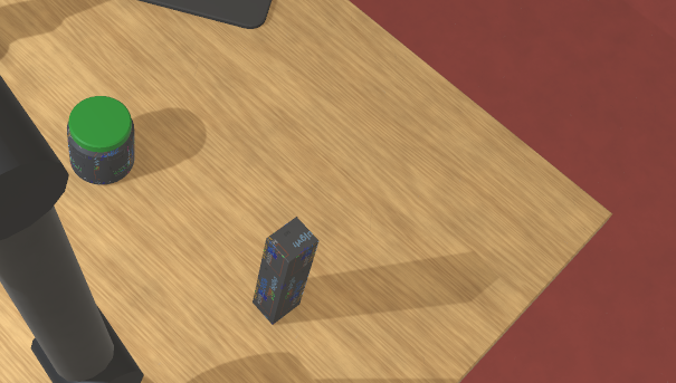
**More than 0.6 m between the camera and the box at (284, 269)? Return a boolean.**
true

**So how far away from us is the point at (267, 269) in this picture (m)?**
1.29 m

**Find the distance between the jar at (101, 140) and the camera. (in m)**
1.36 m

